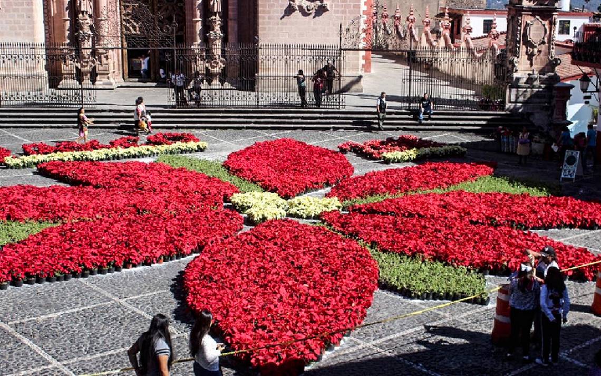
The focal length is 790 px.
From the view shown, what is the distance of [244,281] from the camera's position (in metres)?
12.6

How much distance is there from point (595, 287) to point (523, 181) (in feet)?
26.2

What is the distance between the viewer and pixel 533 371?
10344 mm

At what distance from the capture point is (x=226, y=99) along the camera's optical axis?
31.9 meters

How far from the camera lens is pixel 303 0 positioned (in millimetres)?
34562

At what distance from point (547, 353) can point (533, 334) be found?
0.72 metres

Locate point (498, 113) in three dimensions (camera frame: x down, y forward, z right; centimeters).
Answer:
(-272, 2898, 722)

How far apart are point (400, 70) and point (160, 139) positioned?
25222 millimetres

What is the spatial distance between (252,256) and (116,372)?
421 cm

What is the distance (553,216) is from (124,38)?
26.0 meters

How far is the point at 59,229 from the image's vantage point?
1520cm

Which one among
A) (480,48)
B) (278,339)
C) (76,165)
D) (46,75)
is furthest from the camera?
(480,48)

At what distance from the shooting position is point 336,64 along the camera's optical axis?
35000mm

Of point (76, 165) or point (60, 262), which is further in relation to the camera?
point (76, 165)

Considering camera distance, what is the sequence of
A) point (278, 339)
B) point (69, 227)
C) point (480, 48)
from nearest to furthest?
point (278, 339), point (69, 227), point (480, 48)

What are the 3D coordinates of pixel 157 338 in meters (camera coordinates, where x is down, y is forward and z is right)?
(1.51, 7.97, -1.43)

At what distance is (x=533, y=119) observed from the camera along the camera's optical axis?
28938 millimetres

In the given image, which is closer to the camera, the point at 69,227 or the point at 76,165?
the point at 69,227

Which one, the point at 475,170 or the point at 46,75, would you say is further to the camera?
the point at 46,75

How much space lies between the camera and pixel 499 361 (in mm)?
10609

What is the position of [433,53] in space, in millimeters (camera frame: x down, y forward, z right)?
(-5179, 30562, 5098)

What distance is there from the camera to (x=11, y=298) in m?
12.6

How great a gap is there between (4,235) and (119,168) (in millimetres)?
5669
